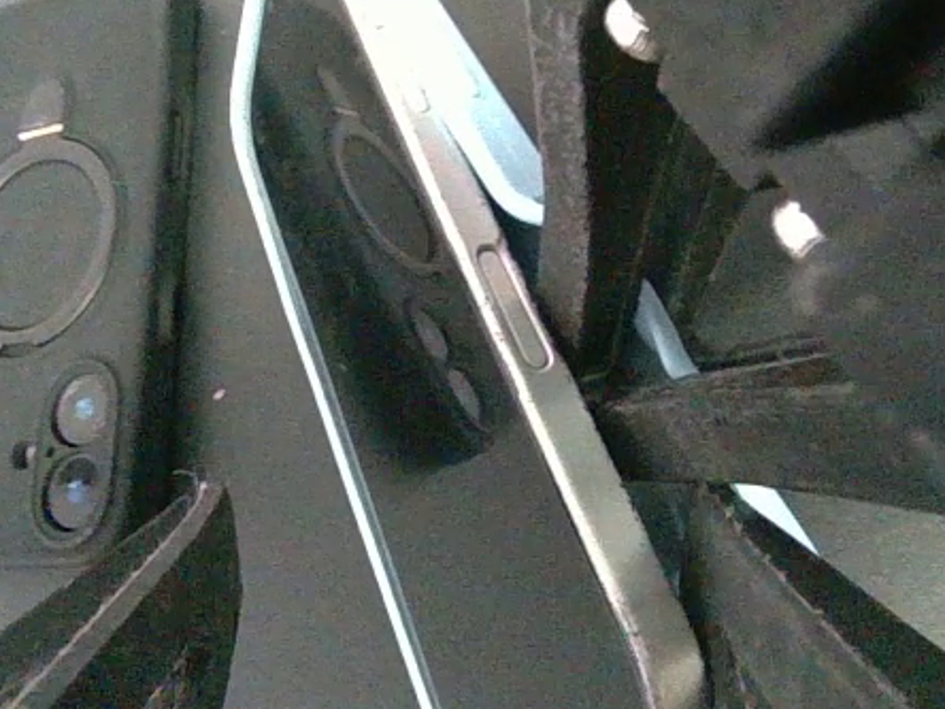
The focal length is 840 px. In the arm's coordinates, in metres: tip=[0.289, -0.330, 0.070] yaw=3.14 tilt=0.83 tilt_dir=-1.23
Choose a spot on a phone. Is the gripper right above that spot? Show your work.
Phone: at (37, 439)
Going straight down, the gripper lands at: (582, 539)
Offset right in the picture: about -0.120 m
Offset up in the picture: about 0.021 m
Picture right, in the arm's axes = (cos(yaw), sin(yaw)) = (cos(3.14), sin(3.14)) = (-1.000, 0.002)
Picture up, in the arm's axes = (-sin(yaw), cos(yaw)) = (-0.002, -1.000)
Move = offset right * picture right + offset up * picture up = -0.120 * (-1.000, 0.002) + 0.021 * (-0.002, -1.000) = (0.120, -0.021) m
Target = tip + move = (0.289, -0.330) + (0.120, -0.021) = (0.409, -0.351) m
Length of the move = sqrt(0.120^2 + (-0.021)^2) = 0.122 m
Lined up (within 0.02 m)? 0.122 >= 0.02, so no
